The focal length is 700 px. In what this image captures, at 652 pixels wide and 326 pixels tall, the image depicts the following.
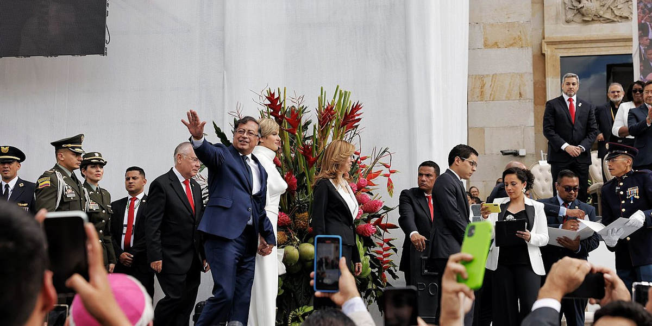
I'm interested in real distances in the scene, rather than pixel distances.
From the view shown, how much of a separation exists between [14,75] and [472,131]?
638cm

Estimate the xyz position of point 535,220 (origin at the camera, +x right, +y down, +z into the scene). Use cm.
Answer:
(153, 42, 512)

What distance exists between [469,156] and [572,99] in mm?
2586

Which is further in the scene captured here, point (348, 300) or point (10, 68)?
point (10, 68)

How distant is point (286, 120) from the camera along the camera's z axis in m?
6.11

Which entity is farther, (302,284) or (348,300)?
(302,284)

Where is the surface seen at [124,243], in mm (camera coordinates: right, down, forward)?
(-1733, 693, 6004)

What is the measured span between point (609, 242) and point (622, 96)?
10.4 ft

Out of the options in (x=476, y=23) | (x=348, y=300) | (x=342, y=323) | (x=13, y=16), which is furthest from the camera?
(x=476, y=23)

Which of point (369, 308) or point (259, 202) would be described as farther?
point (369, 308)

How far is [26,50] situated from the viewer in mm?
6891

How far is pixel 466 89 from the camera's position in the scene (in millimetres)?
7316

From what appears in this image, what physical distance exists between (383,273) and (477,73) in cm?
538

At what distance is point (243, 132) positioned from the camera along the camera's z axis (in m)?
4.60

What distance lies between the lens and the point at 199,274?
5.68 m

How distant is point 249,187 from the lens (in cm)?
458

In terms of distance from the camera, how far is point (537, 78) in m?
10.9

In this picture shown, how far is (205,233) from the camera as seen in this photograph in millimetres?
4496

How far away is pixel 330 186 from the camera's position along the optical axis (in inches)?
197

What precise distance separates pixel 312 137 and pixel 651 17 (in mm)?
3691

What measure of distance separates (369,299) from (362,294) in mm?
87

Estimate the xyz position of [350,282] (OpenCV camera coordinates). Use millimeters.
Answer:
(71, 350, 2051)

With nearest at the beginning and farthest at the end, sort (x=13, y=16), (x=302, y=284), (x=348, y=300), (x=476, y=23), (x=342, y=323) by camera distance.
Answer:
1. (x=342, y=323)
2. (x=348, y=300)
3. (x=302, y=284)
4. (x=13, y=16)
5. (x=476, y=23)
